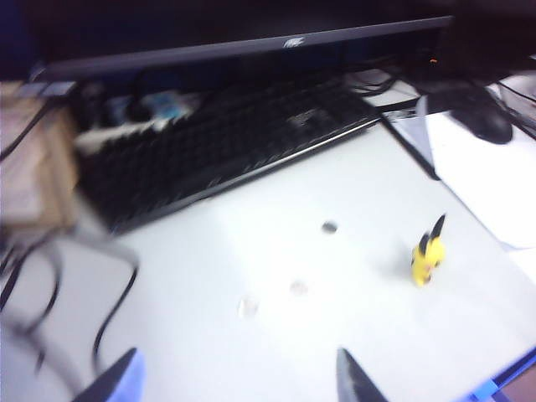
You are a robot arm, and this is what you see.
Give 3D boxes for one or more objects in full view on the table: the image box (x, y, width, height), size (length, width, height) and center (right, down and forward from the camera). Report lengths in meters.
- yellow pikachu figurine: [411, 214, 35, 72], [0.042, 0.025, 0.051], [0.165, 0.059, 0.406] m

